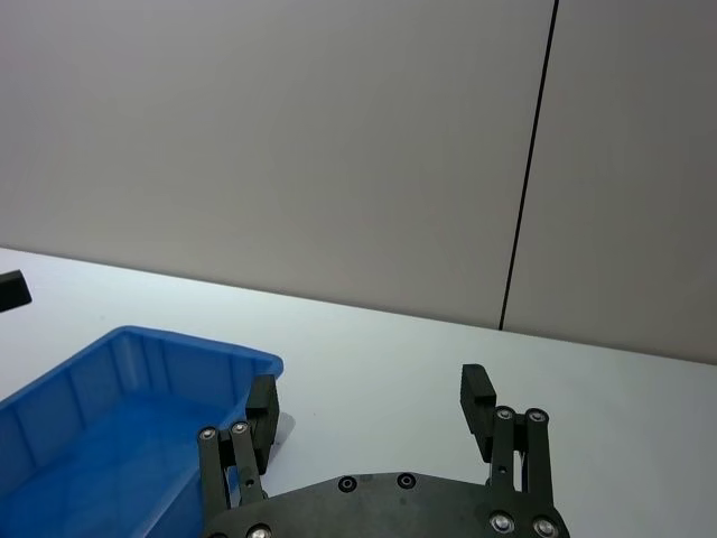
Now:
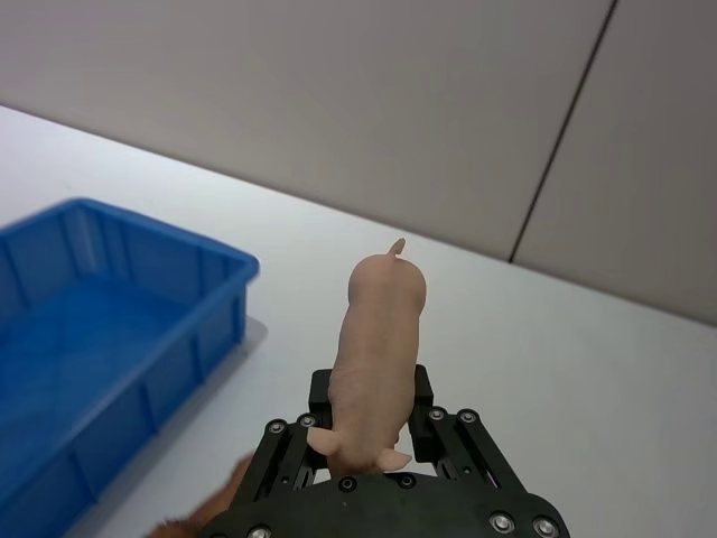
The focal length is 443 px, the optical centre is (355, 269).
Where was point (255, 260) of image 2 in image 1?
[279, 359]
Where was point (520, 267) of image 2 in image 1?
[509, 332]
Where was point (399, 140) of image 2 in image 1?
[385, 238]
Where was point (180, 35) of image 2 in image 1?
[190, 177]
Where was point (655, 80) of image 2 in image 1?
[583, 165]
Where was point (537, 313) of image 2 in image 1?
[531, 371]
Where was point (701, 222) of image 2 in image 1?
[654, 271]
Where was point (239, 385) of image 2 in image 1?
[276, 472]
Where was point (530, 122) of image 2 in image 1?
[492, 210]
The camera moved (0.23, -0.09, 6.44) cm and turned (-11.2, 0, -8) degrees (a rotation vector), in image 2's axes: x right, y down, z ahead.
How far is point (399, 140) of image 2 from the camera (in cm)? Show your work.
Match in image 1: (385, 238)
Lens distortion: small
Without the rotation = (385, 238) rotated by (11.2, 0, 8) degrees = (396, 154)
Shift in y = 154 − 140 = 14 px
Pixels from centre = 154 − 269 = -115 px
Depth = (focal length × move down − pixels from centre × move ahead) ÷ shift = (443 × (-0.09) − (-115) × 6.44) ÷ 14 = (-39.87 − (-740.6)) ÷ 14 = 700.73 ÷ 14 = 50.1 cm
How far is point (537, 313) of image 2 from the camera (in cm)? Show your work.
Match in image 1: (531, 371)
Lens distortion: small
Without the rotation = (531, 371) rotated by (11.2, 0, 8) degrees = (516, 306)
Shift in x = 516 − 537 = -21 px
Pixels from centre = 516 − 355 = 161 px
Depth = (focal length × move right − pixels from centre × move ahead) ÷ shift = (443 × 0.23 − 161 × 6.44) ÷ (-21) = (101.89 − 1036.84) ÷ (-21) = -934.95 ÷ (-21) = 44.5 cm
